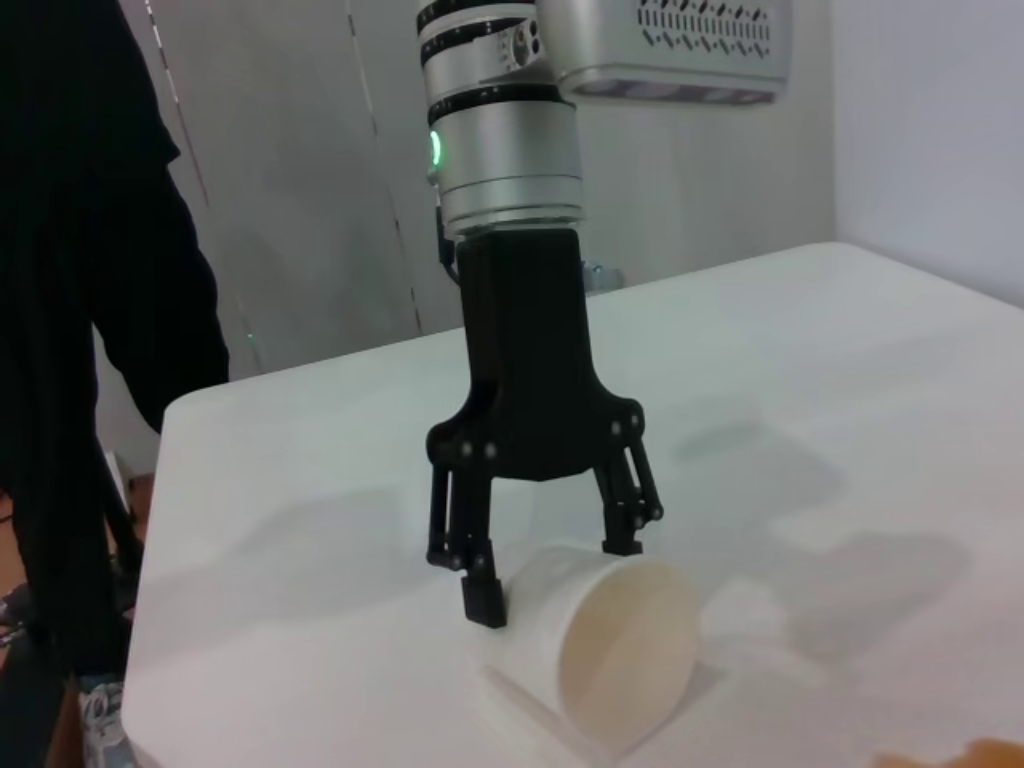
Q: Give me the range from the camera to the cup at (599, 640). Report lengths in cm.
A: Approximately 35.4 cm.
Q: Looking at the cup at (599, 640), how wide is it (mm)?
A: I'd estimate 82 mm.
